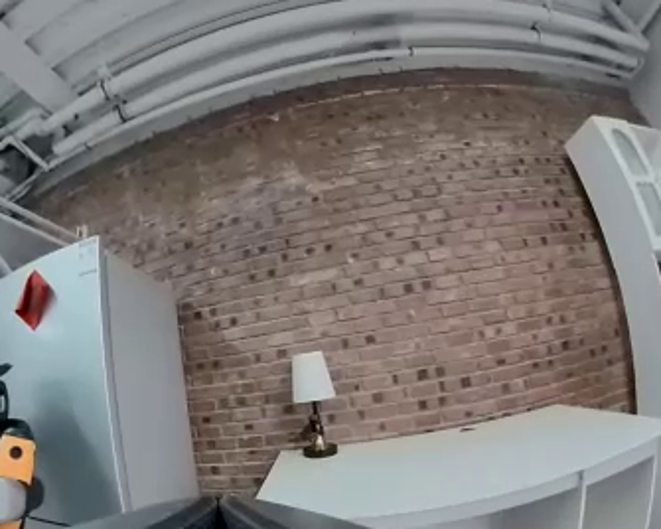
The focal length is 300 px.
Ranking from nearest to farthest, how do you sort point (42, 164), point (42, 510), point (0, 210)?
1. point (42, 510)
2. point (0, 210)
3. point (42, 164)

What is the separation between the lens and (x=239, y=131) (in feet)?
5.35

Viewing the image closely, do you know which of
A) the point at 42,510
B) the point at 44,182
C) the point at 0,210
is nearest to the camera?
the point at 42,510

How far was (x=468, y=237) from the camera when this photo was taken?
1448 millimetres

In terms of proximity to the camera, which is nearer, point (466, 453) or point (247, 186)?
point (466, 453)

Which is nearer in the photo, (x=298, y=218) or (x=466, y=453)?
(x=466, y=453)

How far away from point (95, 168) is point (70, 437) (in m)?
1.78

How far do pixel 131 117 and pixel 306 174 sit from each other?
3.381 ft

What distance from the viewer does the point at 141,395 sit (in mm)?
720

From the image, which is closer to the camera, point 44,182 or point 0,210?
point 0,210

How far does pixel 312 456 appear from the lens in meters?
0.95

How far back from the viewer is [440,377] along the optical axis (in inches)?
48.26

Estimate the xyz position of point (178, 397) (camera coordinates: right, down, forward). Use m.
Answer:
(-0.582, 0.519, 0.982)

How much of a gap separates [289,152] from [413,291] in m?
0.90

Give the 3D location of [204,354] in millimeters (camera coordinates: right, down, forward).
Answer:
(-549, 390, 1197)

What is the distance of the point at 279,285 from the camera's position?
4.345 ft

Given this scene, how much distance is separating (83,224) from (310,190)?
135.4cm

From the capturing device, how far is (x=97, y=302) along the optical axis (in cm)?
63.3

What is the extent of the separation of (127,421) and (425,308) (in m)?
1.22

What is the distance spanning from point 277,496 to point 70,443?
60.9 centimetres

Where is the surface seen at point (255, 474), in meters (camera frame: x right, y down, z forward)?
(-0.264, 0.882, 1.029)

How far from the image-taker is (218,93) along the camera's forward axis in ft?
4.94

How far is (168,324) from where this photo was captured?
1.06 metres
